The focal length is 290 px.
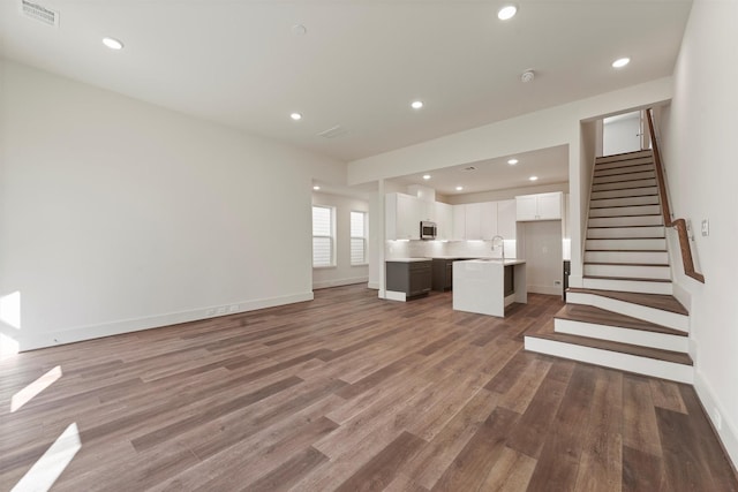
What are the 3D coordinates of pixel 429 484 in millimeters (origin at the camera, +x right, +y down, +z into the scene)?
(301, 1188, 1441)

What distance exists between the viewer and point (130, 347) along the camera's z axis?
11.4 feet

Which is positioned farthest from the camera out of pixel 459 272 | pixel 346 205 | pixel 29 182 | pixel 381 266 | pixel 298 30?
pixel 346 205

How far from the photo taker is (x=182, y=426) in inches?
76.8

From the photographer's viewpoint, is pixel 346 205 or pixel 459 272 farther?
pixel 346 205

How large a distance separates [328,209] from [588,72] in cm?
654

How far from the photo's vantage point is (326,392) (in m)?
2.38

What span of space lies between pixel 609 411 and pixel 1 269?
5.98m

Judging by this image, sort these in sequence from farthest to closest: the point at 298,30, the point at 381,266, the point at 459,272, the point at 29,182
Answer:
the point at 381,266, the point at 459,272, the point at 29,182, the point at 298,30

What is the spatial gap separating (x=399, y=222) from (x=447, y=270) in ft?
7.23

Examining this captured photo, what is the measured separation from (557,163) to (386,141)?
325cm

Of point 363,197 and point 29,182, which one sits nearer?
point 29,182

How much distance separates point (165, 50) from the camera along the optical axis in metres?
3.04

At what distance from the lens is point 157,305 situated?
4.33 metres

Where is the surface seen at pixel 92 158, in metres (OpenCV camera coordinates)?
(-3.62, -1.15, 3.79)

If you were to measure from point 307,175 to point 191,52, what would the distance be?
3.34 meters

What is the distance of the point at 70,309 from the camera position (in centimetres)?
363

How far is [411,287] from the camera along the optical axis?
6387 mm

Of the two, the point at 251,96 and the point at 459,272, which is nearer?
the point at 251,96

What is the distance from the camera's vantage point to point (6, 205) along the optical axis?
3.23 meters

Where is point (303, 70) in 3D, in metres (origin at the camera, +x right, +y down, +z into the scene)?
(-0.77, -2.08, 3.44)

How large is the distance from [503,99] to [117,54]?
15.5 ft

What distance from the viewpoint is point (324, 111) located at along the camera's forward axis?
4480mm
